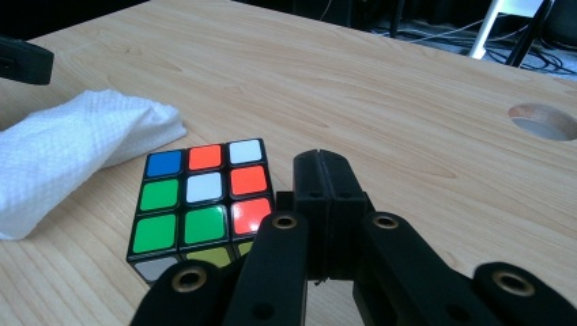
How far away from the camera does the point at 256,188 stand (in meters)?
0.120

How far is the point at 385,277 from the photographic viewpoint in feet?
0.193

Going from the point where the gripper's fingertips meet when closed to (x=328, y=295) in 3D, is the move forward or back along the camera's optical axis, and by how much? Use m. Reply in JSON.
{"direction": "forward", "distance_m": 0.033}

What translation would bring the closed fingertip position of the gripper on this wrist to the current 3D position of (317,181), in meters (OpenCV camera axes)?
(0.000, -0.001, -0.024)

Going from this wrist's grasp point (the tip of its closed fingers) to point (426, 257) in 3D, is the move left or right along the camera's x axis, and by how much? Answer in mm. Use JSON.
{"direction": "right", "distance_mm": 19}

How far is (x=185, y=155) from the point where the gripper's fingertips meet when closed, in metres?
0.062

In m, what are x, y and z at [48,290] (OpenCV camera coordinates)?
(-0.124, 0.066, 0.151)

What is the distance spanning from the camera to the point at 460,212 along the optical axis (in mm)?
177

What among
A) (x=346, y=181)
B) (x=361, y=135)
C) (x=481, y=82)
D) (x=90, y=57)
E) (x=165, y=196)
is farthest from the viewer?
(x=90, y=57)

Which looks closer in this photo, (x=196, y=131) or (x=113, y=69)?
(x=196, y=131)

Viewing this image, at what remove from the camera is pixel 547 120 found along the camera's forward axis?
0.238 meters

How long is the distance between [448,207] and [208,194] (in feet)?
0.473

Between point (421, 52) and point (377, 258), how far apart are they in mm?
327

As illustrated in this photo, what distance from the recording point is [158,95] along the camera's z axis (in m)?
0.279

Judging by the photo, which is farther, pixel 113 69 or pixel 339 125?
pixel 113 69

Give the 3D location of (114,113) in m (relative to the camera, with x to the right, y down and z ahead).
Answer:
(-0.113, -0.032, 0.192)

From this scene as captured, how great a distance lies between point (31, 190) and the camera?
0.491 ft

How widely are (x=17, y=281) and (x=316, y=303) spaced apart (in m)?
0.157

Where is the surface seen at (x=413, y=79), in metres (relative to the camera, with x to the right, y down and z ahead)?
(0.121, -0.081, 0.286)

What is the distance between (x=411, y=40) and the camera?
164.7cm

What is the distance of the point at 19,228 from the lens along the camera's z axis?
0.158 metres

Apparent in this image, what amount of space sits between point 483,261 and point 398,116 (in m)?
0.130

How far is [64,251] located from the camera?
0.166 meters

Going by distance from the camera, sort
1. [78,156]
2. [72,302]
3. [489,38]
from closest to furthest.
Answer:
[72,302], [78,156], [489,38]

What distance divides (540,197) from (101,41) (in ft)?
1.556

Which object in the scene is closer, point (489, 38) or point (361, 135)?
point (361, 135)

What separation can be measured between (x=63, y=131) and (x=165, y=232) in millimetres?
126
